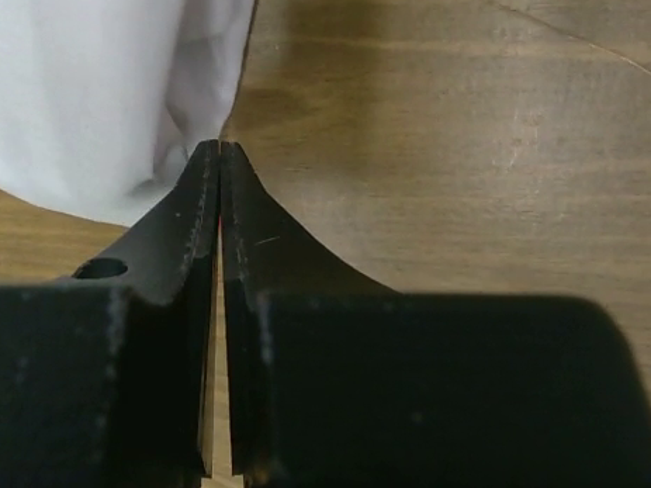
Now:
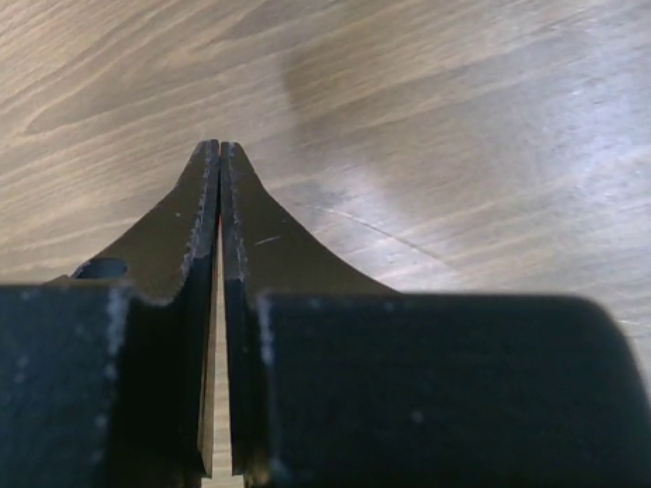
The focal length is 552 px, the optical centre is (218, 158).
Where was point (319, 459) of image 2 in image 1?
on the gripper
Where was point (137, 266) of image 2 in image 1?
on the gripper
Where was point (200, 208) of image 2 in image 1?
on the gripper
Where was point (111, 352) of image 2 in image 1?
on the gripper
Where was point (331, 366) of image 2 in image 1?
on the gripper
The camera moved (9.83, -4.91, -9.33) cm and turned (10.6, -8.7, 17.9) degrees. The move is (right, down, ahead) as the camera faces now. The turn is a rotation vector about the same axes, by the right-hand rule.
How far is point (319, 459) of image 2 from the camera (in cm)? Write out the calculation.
Same point in image 1: it moves with the camera, so can't triangulate
Depth by eye: about 3.5 cm
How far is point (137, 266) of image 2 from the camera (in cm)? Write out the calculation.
Same point in image 1: it moves with the camera, so can't triangulate
Depth by eye: about 7.6 cm
